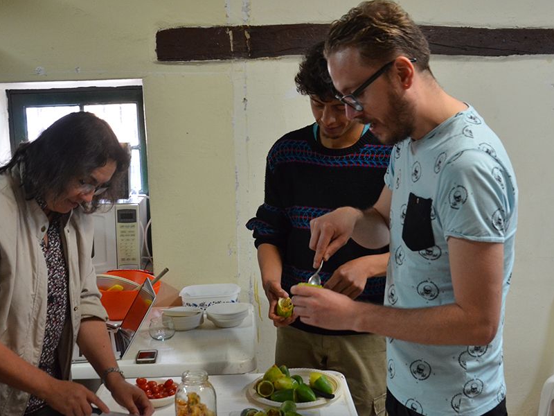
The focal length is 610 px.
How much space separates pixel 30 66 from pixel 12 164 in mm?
1258

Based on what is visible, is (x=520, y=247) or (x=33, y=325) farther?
(x=520, y=247)

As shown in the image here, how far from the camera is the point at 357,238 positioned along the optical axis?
188 cm

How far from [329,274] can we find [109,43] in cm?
159

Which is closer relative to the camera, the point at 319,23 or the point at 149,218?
the point at 319,23

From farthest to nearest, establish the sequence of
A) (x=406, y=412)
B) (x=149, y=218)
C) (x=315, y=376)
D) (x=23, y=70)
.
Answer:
(x=149, y=218) → (x=23, y=70) → (x=315, y=376) → (x=406, y=412)

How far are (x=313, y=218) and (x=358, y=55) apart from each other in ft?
2.62

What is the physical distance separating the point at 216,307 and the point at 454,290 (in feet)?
4.41

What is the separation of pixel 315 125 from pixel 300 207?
0.99 feet

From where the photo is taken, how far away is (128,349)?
224 centimetres

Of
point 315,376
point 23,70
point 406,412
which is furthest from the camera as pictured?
point 23,70

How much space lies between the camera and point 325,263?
209cm

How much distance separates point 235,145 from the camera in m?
2.97

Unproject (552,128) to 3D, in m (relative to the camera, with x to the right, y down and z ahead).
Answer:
(1.39, -0.40, 3.04)

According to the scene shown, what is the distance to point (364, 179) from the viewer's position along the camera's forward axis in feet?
6.76

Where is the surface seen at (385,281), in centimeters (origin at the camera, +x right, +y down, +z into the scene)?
(36, 25, 204)

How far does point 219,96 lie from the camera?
294 centimetres

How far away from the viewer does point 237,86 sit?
2939 mm

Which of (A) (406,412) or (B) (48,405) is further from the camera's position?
(B) (48,405)

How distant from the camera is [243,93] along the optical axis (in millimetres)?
2944

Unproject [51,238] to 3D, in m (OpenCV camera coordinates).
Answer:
(-0.68, 0.09, 1.88)

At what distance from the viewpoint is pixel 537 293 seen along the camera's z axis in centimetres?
313

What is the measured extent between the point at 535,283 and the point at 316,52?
188 cm
